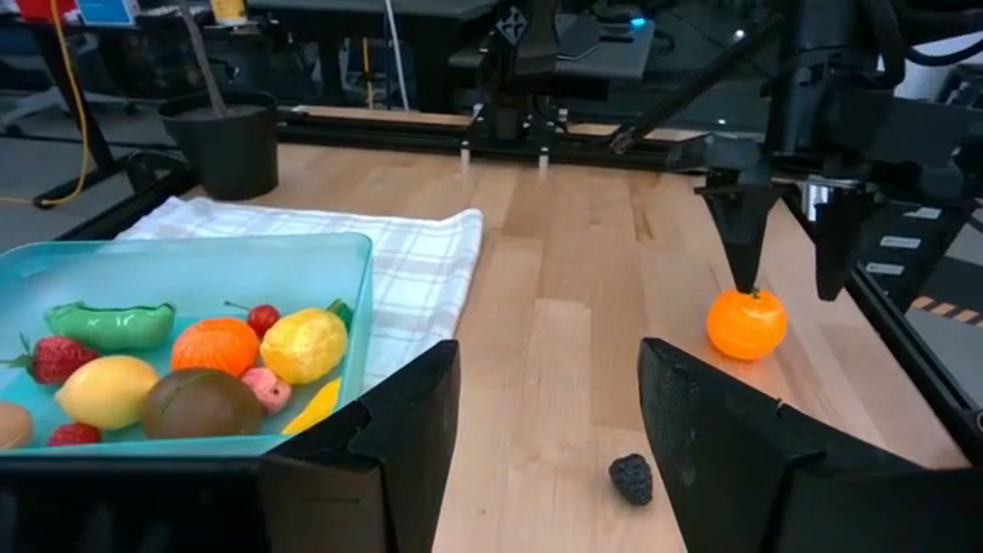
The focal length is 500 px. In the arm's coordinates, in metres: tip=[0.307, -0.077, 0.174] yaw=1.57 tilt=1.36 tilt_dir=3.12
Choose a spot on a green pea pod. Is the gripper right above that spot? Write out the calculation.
Green pea pod: pixel (131, 327)
Going straight down, the gripper lands: below the image
Gap right in the image ≈ -0.256 m
Gap up in the image ≈ 0.192 m
Image right, in the arm's axes = (cos(yaw), sin(yaw)) = (cos(1.57), sin(1.57)) = (0.001, 1.000)
Image up, in the arm's axes = (-sin(yaw), cos(yaw)) = (-1.000, 0.001)
Move = gap right × image right + gap up × image up = -0.256 × (0.001, 1.000) + 0.192 × (-1.000, 0.001) = (-0.192, -0.256) m
New position = tip + move = (0.307, -0.077) + (-0.192, -0.256) = (0.115, -0.333) m
Distance to move = √((-0.192)² + (-0.256)²) = 0.320 m
Lined up (within 0.02 m)? 0.320 ≥ 0.02, so no
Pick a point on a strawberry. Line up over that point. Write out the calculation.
Strawberry: pixel (59, 355)
Going straight down, the gripper lands: below the image
Gap right in the image ≈ -0.285 m
Gap up in the image ≈ 0.163 m
Image right, in the arm's axes = (cos(yaw), sin(yaw)) = (cos(1.57), sin(1.57)) = (0.001, 1.000)
Image up, in the arm's axes = (-sin(yaw), cos(yaw)) = (-1.000, 0.001)
Move = gap right × image right + gap up × image up = -0.285 × (0.001, 1.000) + 0.163 × (-1.000, 0.001) = (-0.163, -0.285) m
New position = tip + move = (0.307, -0.077) + (-0.163, -0.285) = (0.144, -0.362) m
Distance to move = √((-0.163)² + (-0.285)²) = 0.328 m
Lined up before moving (within 0.02 m)? 0.328 ≥ 0.02, so no
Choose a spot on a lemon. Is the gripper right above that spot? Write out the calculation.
Lemon: pixel (100, 397)
Going straight down, the gripper lands: below the image
Gap right in the image ≈ -0.228 m
Gap up in the image ≈ 0.121 m
Image right, in the arm's axes = (cos(yaw), sin(yaw)) = (cos(1.57), sin(1.57)) = (0.001, 1.000)
Image up, in the arm's axes = (-sin(yaw), cos(yaw)) = (-1.000, 0.001)
Move = gap right × image right + gap up × image up = -0.228 × (0.001, 1.000) + 0.121 × (-1.000, 0.001) = (-0.121, -0.228) m
New position = tip + move = (0.307, -0.077) + (-0.121, -0.228) = (0.186, -0.305) m
Distance to move = √((-0.121)² + (-0.228)²) = 0.258 m
Lined up (within 0.02 m)? 0.258 ≥ 0.02, so no
